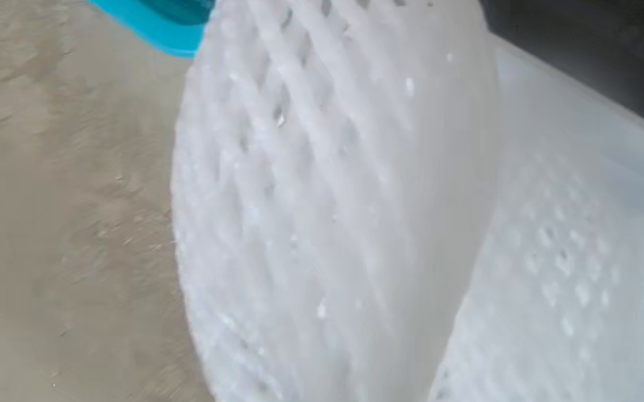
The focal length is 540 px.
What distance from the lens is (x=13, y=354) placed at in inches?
13.14

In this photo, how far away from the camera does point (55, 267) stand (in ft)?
1.102

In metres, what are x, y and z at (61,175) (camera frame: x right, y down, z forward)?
(-0.159, -0.017, 0.342)

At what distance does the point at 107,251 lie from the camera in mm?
332

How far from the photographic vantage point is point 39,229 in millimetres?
340

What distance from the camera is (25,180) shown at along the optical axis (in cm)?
34.5

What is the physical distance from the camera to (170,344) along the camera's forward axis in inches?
12.60

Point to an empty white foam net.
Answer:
[335, 158]

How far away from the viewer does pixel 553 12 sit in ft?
0.801

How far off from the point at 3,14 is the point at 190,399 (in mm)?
265

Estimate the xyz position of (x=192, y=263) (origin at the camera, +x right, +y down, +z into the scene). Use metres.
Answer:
(-0.023, 0.009, 0.102)

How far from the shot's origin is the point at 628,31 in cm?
23.4
